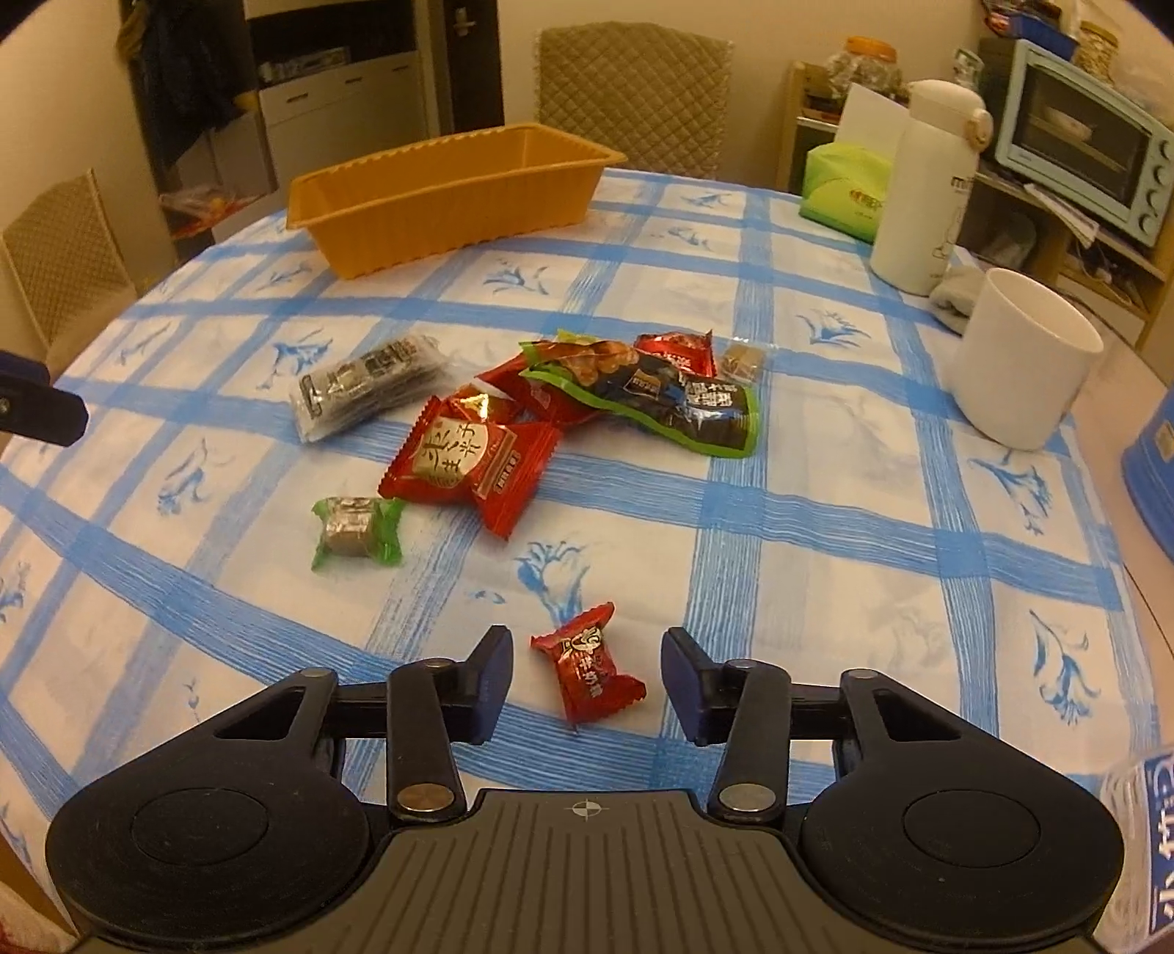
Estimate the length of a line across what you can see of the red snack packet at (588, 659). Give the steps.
Real size ≈ 3.3 cm
Endpoints: (570, 621), (614, 712)
Size in the image = √((614 − 570)² + (712 − 621)²) = 101 px
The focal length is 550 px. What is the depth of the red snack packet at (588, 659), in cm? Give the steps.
Distance = focal length × real size ÷ size in the image = 550 × 3.3 ÷ 101 = 18.0 cm
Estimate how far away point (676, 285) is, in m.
0.356
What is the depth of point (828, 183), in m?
0.427
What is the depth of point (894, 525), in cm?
22.0
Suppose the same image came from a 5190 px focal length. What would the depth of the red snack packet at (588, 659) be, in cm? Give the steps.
Distance = focal length × real size ÷ size in the image = 5190 × 3.3 ÷ 101 = 169.6 cm
